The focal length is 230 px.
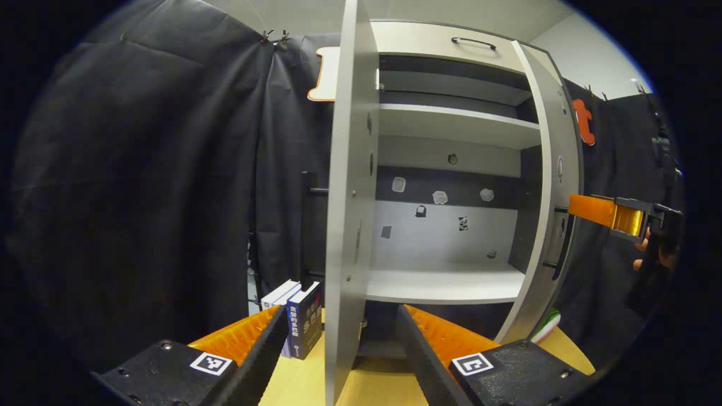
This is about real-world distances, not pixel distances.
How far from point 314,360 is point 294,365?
7.6cm

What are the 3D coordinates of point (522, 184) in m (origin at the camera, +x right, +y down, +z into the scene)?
(0.510, -0.070, 0.584)

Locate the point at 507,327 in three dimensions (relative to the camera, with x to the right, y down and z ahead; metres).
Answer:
(0.389, 0.356, 0.412)

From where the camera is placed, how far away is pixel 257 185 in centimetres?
75.8

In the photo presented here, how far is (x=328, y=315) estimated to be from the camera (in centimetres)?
18.3

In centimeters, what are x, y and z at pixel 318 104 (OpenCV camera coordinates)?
(-15.0, -41.1, 75.4)

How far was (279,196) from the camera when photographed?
0.779 m

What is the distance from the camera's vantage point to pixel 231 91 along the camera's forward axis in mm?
553

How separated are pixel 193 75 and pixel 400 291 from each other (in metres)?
0.803

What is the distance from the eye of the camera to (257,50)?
619 mm

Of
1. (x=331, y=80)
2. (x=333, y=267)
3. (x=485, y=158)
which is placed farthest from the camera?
(x=331, y=80)

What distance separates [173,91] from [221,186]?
37.2 centimetres

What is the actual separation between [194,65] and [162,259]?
23.51 inches

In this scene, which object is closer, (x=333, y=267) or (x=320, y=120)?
(x=333, y=267)

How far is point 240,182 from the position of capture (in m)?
0.673

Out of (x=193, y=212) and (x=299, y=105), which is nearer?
(x=193, y=212)

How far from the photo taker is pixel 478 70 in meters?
0.404

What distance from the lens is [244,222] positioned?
704mm

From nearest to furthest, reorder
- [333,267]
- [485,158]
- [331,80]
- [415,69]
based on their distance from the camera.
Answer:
[333,267] < [415,69] < [485,158] < [331,80]

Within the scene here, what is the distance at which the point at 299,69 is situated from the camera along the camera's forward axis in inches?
29.28

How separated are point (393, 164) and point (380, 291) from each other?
421 mm

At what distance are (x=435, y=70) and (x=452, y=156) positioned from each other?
0.301 m

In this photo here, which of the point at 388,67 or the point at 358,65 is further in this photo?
the point at 388,67
